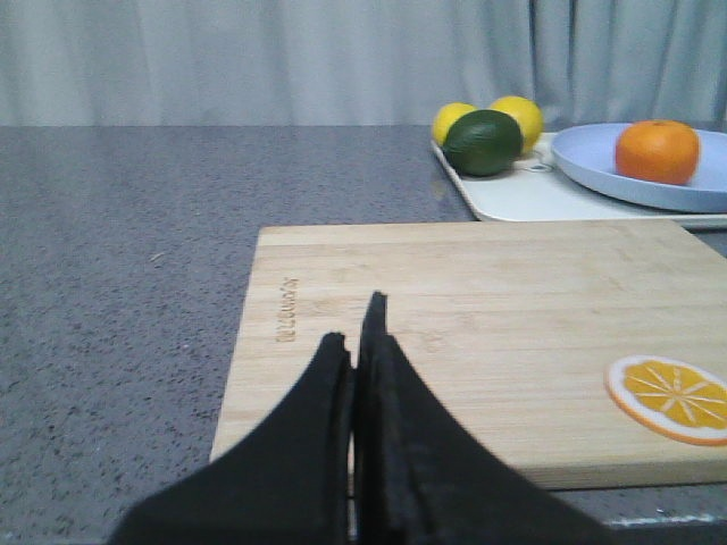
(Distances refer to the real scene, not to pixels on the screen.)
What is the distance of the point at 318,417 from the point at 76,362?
0.272 metres

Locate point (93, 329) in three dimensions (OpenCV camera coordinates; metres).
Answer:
(-0.162, 0.049, 0.335)

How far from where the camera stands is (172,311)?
35.4 cm

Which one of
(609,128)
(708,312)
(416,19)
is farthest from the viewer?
(416,19)

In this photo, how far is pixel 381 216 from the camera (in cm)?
49.7

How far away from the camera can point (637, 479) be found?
0.233m

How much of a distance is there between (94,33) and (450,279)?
1.971ft

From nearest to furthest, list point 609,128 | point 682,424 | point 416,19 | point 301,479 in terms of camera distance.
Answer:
1. point 301,479
2. point 682,424
3. point 609,128
4. point 416,19

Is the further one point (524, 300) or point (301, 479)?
point (524, 300)

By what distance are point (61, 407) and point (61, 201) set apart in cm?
30.8

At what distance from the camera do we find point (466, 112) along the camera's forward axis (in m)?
0.616

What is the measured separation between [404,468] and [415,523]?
1.0 cm

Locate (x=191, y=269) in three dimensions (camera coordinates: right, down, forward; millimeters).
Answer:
(-125, 16, 404)

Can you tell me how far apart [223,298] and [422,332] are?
0.140 m

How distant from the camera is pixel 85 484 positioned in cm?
23.4

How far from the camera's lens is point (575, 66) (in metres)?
0.776

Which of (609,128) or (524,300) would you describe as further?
(609,128)

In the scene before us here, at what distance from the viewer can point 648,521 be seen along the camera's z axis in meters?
0.221

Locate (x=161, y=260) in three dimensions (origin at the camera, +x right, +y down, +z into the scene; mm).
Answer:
(-151, 10, 417)

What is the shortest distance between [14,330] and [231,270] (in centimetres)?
13.5

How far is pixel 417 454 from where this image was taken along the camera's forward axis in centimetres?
7.3

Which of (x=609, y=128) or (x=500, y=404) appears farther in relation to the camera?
(x=609, y=128)

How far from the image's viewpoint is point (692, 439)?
23.5 centimetres
